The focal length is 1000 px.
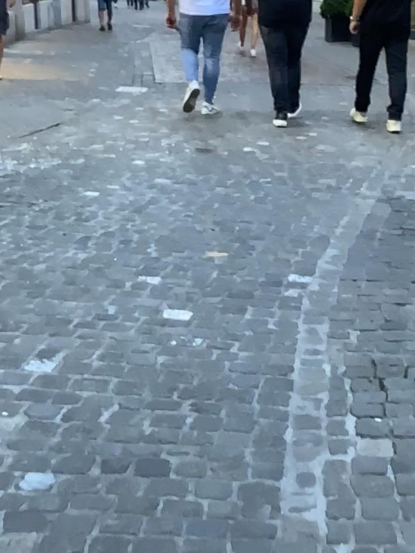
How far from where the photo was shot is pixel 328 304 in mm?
3903

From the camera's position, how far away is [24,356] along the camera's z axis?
3328 millimetres

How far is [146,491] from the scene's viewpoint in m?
2.51

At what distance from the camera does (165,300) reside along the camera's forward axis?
3925 millimetres

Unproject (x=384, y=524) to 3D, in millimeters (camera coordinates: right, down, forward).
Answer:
(416, 582, 2354)

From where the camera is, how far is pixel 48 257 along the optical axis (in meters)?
4.42

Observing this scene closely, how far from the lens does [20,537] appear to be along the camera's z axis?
7.51 ft

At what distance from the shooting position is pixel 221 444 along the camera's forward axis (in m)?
2.77

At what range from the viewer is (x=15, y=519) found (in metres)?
2.36

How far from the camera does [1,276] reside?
13.6 feet
